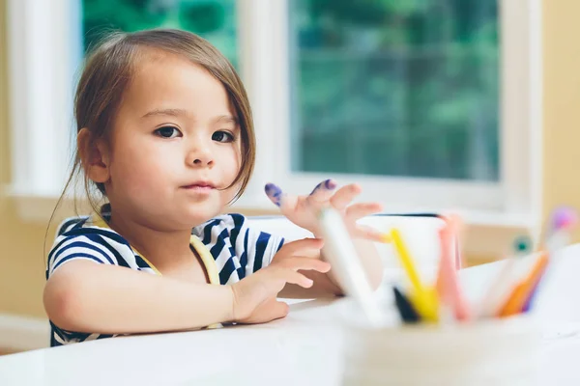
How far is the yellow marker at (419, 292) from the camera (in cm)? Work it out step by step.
Edges: (396, 228), (428, 322)
Physical span parallel to the image plane ≈ 5.1 cm
Span in pixels = sqrt((428 - 396)^2 + (322 - 228)^2) = 99 px
Focal length ≈ 1630 px
Depth = focal length * physical span / span in pixels = 1630 * 5.1 / 99 = 84.0 cm
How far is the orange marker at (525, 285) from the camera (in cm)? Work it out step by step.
Edges: (548, 251), (508, 316)
Physical span parallel to the image plane ≈ 4.0 cm
Span in pixels = sqrt((548 - 508)^2 + (316 - 251)^2) = 76 px
Depth = focal length * physical span / span in pixels = 1630 * 4.0 / 76 = 85.8 cm
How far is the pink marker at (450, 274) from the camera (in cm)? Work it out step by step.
Edges: (447, 215), (458, 320)
Physical span parallel to the image plane ≈ 5.4 cm
Span in pixels = sqrt((458 - 447)^2 + (320 - 215)^2) = 106 px
Depth = focal length * physical span / span in pixels = 1630 * 5.4 / 106 = 83.0 cm
